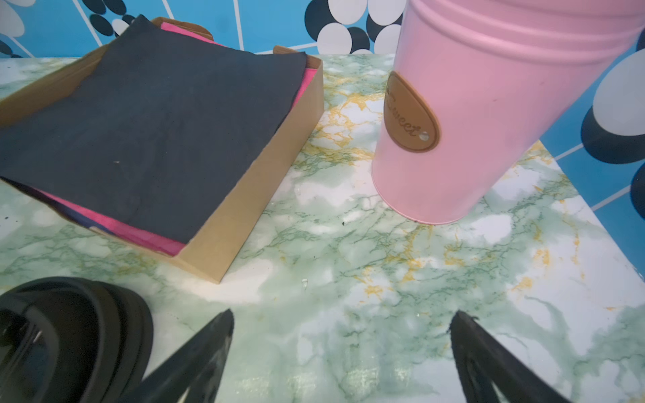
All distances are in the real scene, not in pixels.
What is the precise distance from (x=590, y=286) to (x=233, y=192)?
10.86 inches

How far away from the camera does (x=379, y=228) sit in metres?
0.195

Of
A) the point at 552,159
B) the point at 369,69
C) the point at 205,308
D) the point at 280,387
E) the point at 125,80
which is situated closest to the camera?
the point at 280,387

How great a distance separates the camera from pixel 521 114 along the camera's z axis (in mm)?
107

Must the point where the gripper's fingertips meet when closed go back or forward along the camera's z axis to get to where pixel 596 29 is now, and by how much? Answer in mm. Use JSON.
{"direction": "back", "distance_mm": 17}

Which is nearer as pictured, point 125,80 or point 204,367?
point 204,367

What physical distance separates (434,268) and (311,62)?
21.4 centimetres

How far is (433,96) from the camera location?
0.119m

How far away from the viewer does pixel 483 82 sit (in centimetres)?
10.1

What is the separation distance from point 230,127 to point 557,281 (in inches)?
11.25

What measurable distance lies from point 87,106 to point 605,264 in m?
0.443

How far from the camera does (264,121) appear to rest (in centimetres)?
19.4

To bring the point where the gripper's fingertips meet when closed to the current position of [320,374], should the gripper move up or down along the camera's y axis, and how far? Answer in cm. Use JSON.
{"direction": "down", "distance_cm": 5.6}

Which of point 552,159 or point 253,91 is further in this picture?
point 552,159

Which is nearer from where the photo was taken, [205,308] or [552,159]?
[205,308]

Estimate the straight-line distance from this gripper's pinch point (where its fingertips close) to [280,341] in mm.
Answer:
80

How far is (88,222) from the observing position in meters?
0.143

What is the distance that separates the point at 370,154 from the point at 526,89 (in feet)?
0.490

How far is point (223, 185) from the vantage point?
0.158 metres

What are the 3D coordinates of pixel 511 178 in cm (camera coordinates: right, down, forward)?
(17.3, -1.6, 23.0)

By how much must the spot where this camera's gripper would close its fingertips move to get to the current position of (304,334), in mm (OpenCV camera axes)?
(-23, 39, 58)

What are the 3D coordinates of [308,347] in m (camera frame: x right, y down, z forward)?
(-0.022, 0.095, 0.149)

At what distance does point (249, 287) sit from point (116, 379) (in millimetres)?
76

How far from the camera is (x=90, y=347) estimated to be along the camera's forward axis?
0.116 m

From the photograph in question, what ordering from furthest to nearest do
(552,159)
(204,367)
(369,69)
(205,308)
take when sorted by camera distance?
(369,69)
(552,159)
(205,308)
(204,367)

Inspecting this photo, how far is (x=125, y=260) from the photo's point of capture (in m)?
0.172

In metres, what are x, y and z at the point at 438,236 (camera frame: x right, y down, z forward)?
(0.084, 0.033, 0.194)
